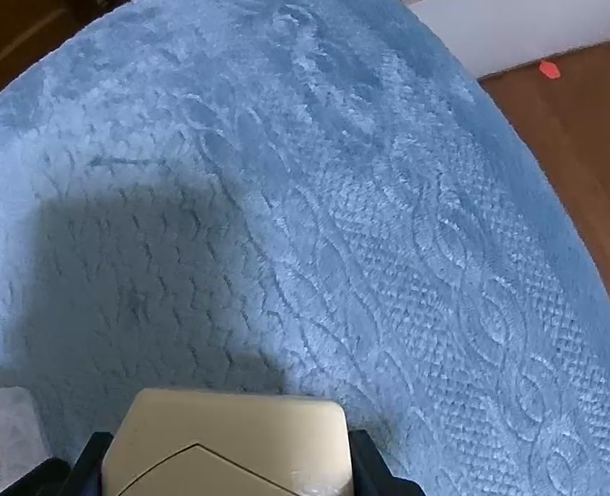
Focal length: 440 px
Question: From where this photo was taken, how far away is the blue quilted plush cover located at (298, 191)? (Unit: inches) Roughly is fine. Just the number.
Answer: 6

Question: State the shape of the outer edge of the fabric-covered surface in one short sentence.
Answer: Its outer edge is curved.

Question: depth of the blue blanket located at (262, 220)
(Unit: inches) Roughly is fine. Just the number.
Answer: 6

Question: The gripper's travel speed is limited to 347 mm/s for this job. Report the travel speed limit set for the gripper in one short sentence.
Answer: The gripper's travel speed limit is 347 mm/s.

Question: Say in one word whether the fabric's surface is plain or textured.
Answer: Textured

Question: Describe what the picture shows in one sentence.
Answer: A plush blue fabric with an embossed cable-knit pattern covers a rounded surface above a brown floor, with a beige and black gripper at the bottom edge.

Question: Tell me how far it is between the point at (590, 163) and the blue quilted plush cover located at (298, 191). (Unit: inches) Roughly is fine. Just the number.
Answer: 37

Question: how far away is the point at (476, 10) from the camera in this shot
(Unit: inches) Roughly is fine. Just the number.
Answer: 26

